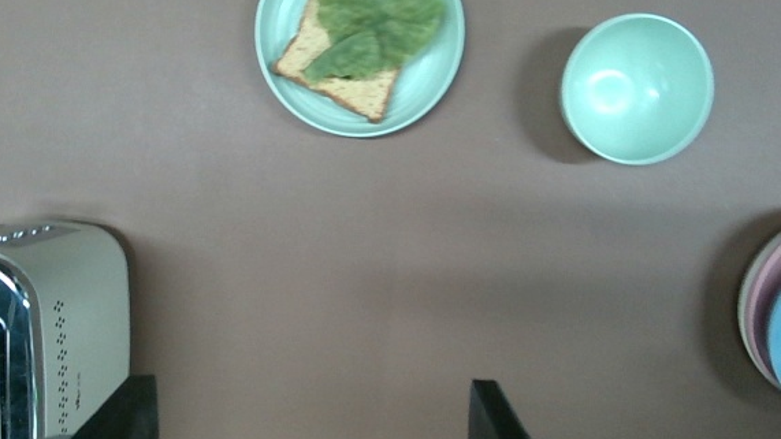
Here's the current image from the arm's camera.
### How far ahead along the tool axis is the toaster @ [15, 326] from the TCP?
8.7 inches.

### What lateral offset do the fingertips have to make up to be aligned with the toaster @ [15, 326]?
Left by 9.3 inches.

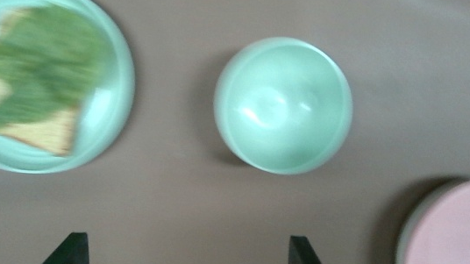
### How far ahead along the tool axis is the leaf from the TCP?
7.6 inches.

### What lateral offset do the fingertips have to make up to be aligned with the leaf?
Left by 7.0 inches.

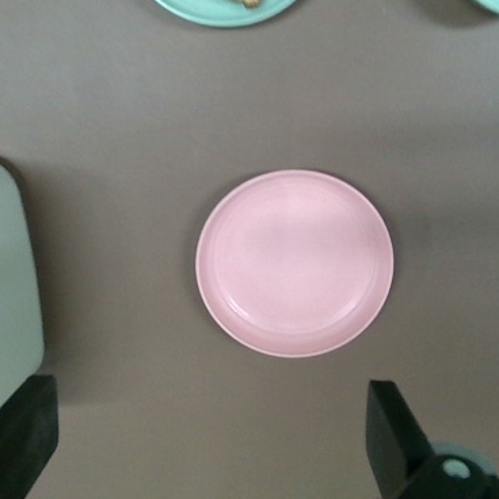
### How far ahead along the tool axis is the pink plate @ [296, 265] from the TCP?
15.3 inches.

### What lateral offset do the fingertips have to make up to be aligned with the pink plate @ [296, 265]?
Right by 2.4 inches.

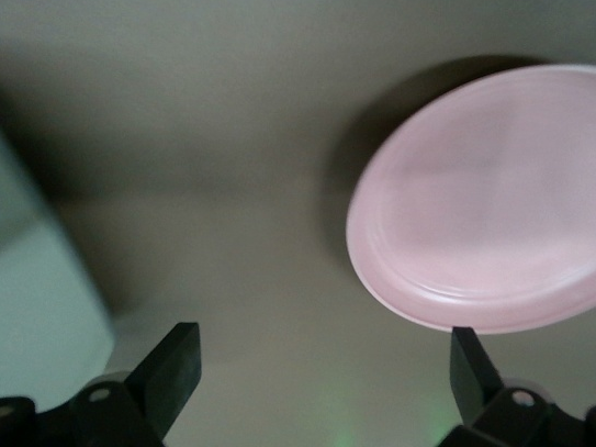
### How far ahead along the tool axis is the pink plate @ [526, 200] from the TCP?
4.3 inches.

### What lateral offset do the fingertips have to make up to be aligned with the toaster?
Left by 6.3 inches.

